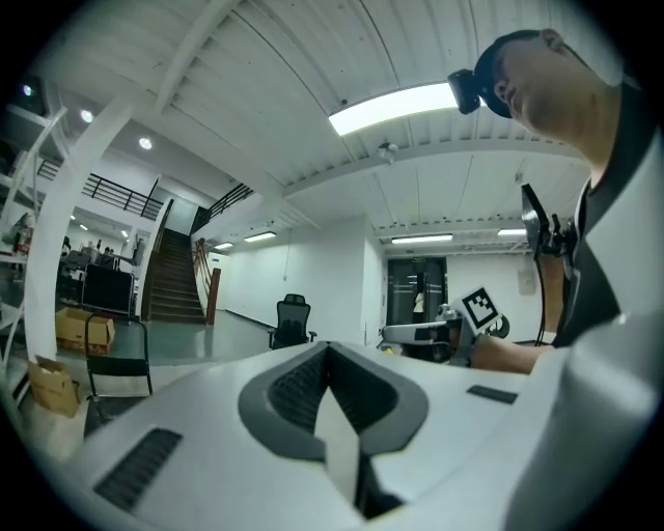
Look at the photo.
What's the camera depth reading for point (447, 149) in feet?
It's roughly 3.9 ft from the lens.

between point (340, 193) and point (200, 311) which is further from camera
Looks like point (200, 311).

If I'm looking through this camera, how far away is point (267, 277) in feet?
That's 13.1 ft.

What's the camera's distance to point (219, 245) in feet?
It's 15.5 ft away.

